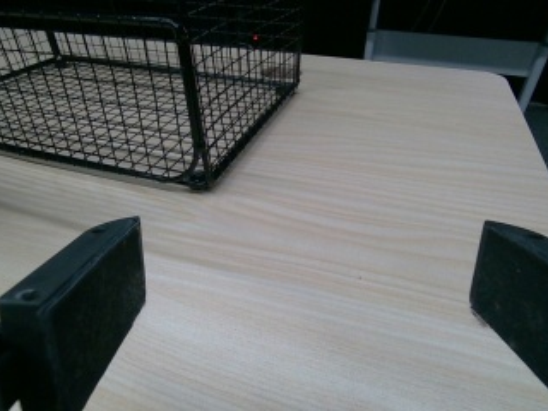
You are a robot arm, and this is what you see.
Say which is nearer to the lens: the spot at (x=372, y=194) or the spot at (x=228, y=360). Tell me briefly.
It's the spot at (x=228, y=360).
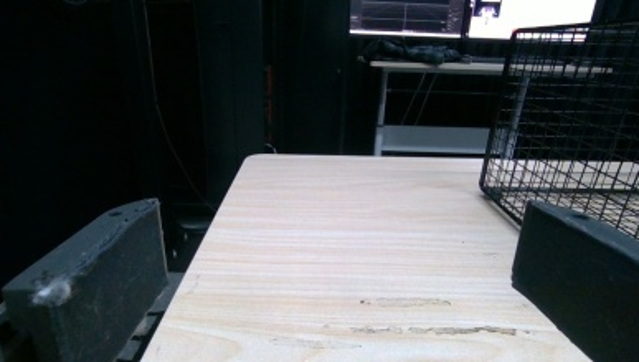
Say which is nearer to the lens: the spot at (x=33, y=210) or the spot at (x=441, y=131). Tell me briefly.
It's the spot at (x=33, y=210).
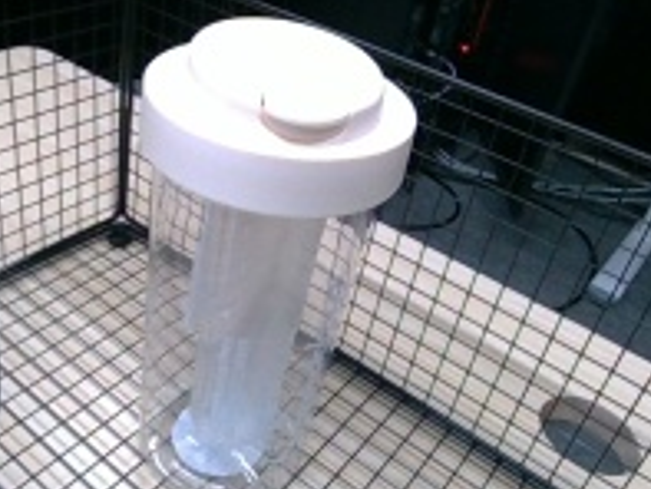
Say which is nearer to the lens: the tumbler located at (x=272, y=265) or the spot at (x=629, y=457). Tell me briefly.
It's the tumbler located at (x=272, y=265).
